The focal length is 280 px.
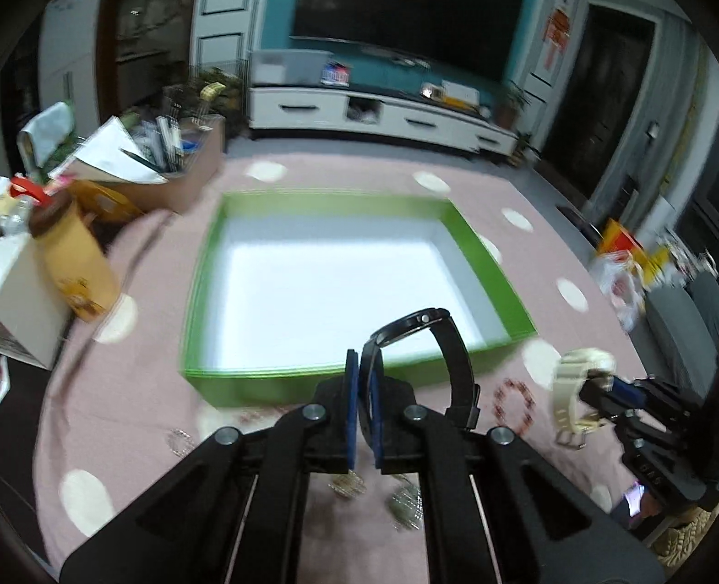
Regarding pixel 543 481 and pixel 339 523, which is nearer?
pixel 543 481

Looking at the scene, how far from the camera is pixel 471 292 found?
30.7 centimetres

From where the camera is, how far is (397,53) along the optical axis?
4.814 ft

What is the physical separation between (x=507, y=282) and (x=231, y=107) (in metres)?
1.95

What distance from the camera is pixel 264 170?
0.45 metres

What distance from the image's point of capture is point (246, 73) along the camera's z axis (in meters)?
1.25

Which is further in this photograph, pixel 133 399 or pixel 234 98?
pixel 234 98

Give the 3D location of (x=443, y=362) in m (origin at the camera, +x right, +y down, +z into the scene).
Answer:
(0.062, 0.051, 0.195)

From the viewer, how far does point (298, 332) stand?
259mm

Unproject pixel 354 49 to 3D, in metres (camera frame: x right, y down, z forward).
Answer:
(-0.042, -1.681, 1.413)

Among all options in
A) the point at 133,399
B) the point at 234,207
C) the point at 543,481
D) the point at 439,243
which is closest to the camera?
the point at 543,481

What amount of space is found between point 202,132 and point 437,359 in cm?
46.4

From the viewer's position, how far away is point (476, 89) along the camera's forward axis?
1.72 meters

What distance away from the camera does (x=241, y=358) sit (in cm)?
23.0

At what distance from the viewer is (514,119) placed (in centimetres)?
184.8

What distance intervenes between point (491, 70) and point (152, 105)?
11.852 ft

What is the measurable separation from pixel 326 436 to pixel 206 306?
17.7 centimetres

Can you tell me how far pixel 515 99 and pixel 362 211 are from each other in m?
2.49

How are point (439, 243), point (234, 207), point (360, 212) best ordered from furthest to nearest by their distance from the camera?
point (439, 243) → point (360, 212) → point (234, 207)

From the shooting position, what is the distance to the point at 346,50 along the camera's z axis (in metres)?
1.41

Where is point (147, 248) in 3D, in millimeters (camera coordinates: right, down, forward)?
(-279, -56, 289)

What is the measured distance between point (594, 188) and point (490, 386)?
274.8 centimetres

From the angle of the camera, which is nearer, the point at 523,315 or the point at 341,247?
the point at 523,315
